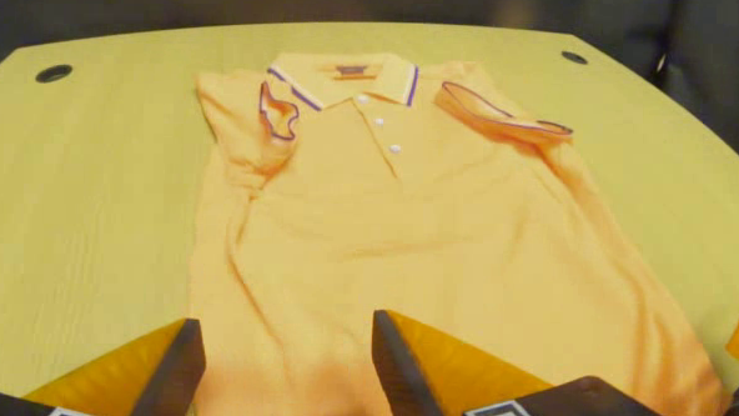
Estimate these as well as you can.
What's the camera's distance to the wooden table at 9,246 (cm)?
Approximately 21.2 cm.
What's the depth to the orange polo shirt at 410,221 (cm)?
The camera is 30.6 cm from the orange polo shirt at 410,221.
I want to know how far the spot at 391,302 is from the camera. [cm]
Somewhere near 25.0 cm.
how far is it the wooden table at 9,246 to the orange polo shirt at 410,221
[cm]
Best guess: 31.4 cm.
